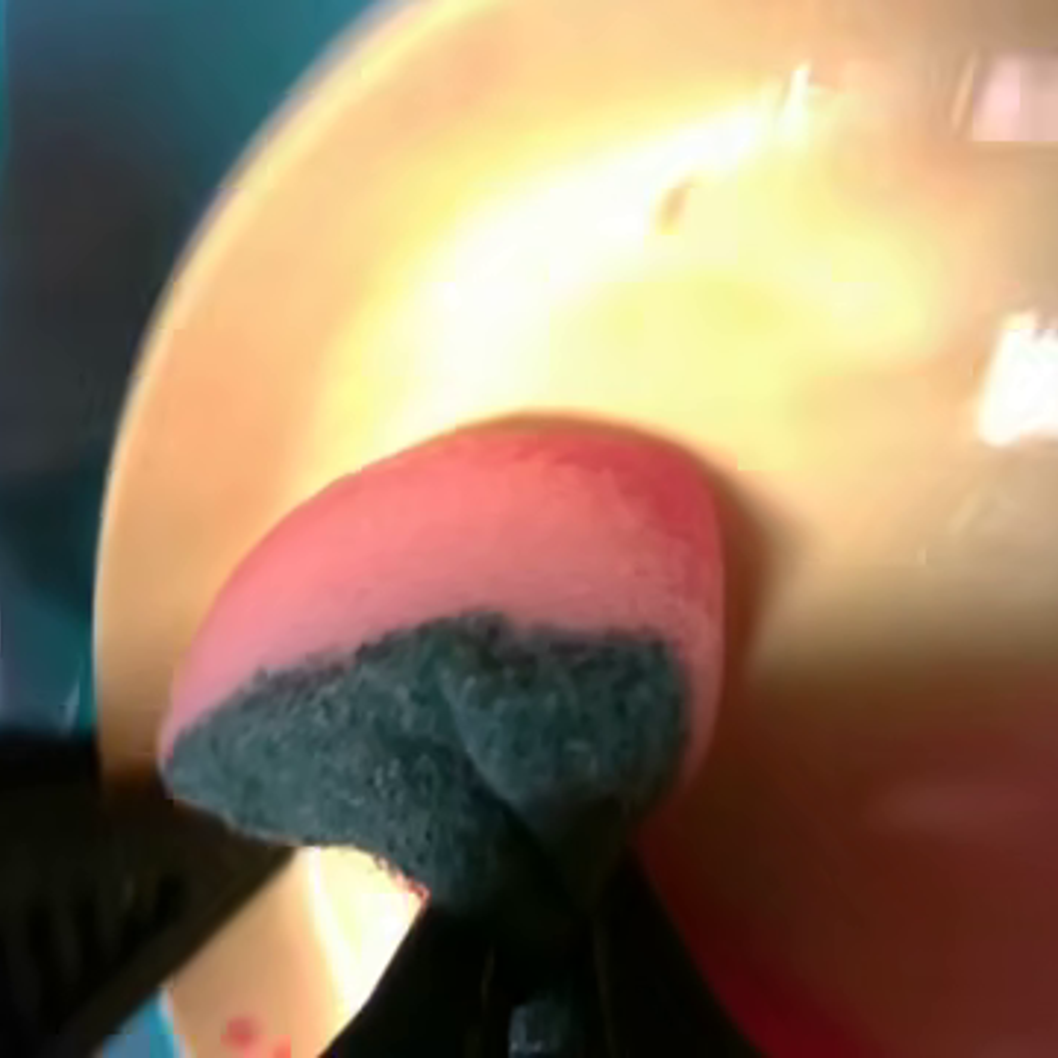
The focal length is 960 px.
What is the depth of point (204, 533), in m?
0.10
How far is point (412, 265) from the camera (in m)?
0.09
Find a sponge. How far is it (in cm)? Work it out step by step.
Pixel: (448, 677)
Edges: (376, 856), (570, 424)
Span in pixels = sqrt((570 - 376)^2 + (856 - 424)^2) = 474 px
Physical span: about 4.3 cm
Distance from the camera = focal length * physical span / span in pixels = 960 * 4.3 / 474 = 8.7 cm
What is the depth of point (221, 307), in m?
0.09
